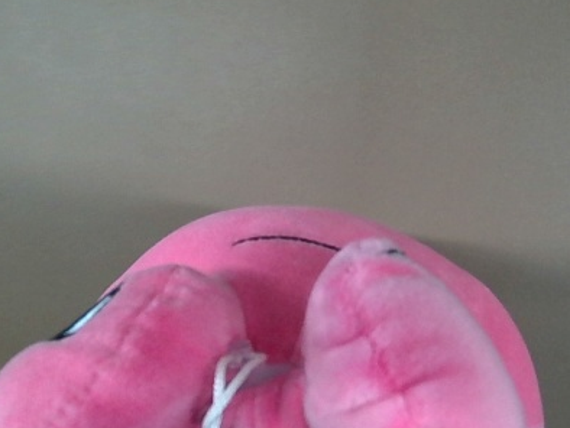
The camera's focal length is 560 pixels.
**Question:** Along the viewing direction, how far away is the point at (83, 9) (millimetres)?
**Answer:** The point at (83, 9) has a depth from the camera of 327 mm.

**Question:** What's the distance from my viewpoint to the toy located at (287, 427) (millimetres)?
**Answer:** Relative to the camera, the toy located at (287, 427) sits at a depth of 112 mm.

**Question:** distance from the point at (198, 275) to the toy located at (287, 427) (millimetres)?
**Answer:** The point at (198, 275) and the toy located at (287, 427) sit about 37 mm from each other.

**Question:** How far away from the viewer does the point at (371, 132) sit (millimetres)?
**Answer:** The point at (371, 132) has a depth from the camera of 312 mm.

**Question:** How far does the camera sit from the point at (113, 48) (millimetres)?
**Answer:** Along the camera's viewing axis, the point at (113, 48) is 327 mm out.

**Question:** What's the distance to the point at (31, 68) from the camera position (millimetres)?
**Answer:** The depth of the point at (31, 68) is 336 mm.

